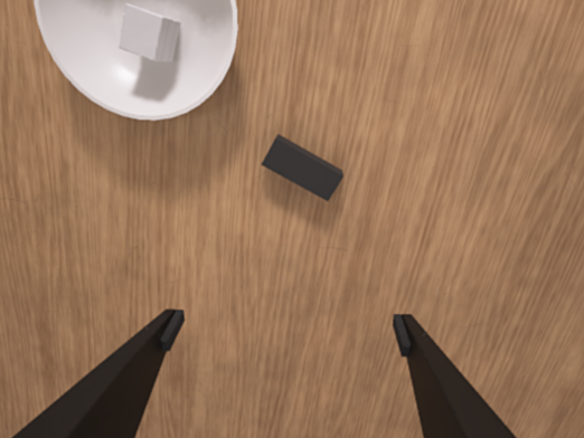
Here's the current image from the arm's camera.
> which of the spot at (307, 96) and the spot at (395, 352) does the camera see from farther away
The spot at (395, 352).
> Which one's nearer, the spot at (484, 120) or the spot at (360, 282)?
The spot at (484, 120).
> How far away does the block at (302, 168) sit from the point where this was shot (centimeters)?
29.6 cm.
